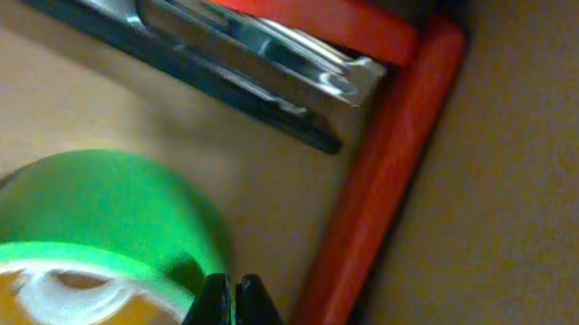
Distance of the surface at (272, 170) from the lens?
Approx. 14.4 cm.
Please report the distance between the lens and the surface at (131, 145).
Approx. 13.4 cm.
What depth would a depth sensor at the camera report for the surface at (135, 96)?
Approx. 12.7 cm.
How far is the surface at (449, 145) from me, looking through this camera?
Approx. 11.8 cm.
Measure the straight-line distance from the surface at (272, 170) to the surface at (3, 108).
Approx. 8.5 cm.
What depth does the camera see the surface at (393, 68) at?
Approx. 12.4 cm.
